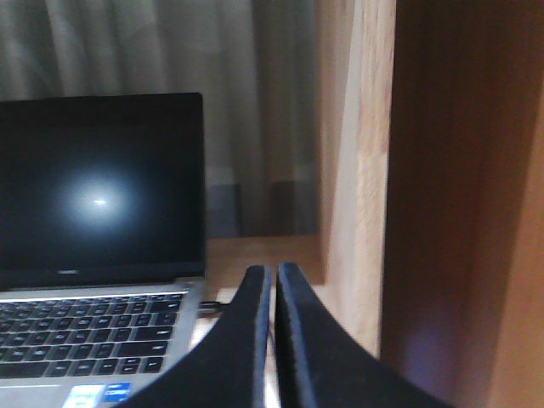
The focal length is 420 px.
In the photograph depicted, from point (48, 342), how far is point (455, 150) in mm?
436

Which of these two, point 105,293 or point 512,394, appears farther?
point 105,293

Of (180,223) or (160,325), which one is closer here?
(160,325)

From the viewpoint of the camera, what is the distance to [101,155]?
0.485 metres

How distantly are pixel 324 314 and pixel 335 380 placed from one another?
23 millimetres

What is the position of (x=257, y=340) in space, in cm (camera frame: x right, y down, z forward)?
(-0.3, 2.8, 7.8)

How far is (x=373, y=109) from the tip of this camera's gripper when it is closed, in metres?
0.155

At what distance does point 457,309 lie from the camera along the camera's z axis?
1.455 ft

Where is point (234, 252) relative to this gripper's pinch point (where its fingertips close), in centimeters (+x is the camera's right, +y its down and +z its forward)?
(-4.8, 4.6, 40.2)

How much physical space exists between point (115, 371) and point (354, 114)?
0.276 metres

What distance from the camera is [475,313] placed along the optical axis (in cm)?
39.1

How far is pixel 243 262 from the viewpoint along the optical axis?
1.638 ft

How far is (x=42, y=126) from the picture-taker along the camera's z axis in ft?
1.599

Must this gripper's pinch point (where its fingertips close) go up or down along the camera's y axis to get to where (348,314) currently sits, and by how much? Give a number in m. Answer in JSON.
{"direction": "down", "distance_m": 0.065}

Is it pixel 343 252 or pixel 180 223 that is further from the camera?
pixel 180 223

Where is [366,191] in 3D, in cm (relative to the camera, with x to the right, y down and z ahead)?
(5.9, 0.0, 26.2)

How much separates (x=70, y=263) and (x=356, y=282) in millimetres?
342

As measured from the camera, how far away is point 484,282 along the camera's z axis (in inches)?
14.70

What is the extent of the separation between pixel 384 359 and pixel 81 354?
32.3cm

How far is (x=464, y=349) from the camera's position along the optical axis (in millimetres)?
423

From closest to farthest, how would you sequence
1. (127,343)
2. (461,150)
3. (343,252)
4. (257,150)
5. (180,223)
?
(343,252)
(127,343)
(461,150)
(180,223)
(257,150)

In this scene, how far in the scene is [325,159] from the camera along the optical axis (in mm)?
424

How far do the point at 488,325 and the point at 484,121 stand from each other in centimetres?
17.8

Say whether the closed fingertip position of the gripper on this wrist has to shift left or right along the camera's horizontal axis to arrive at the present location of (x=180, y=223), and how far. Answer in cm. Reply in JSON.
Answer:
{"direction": "left", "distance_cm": 10.5}

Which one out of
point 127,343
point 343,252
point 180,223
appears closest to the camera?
point 343,252

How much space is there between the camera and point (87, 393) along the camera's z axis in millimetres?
324

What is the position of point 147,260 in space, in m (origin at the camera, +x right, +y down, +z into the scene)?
(-0.141, 0.078, 0.473)
